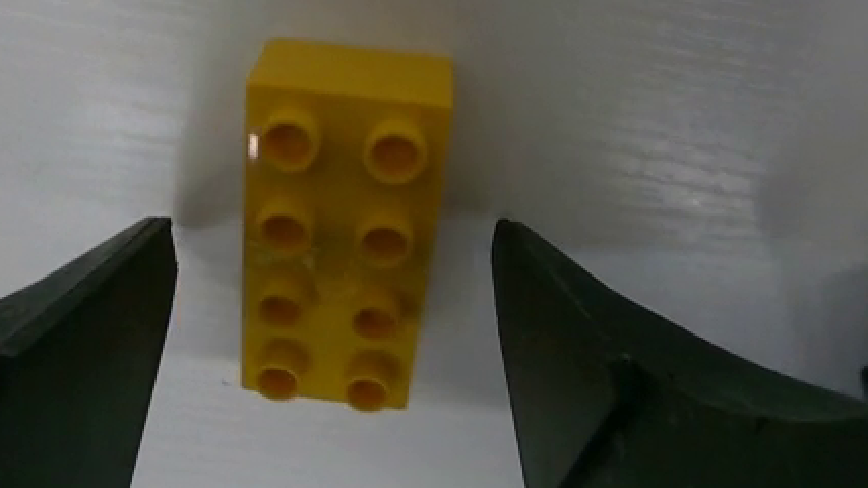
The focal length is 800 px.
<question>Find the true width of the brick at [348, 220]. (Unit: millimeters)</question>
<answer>around 30 mm</answer>
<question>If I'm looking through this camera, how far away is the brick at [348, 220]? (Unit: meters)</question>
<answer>around 0.126 m</answer>
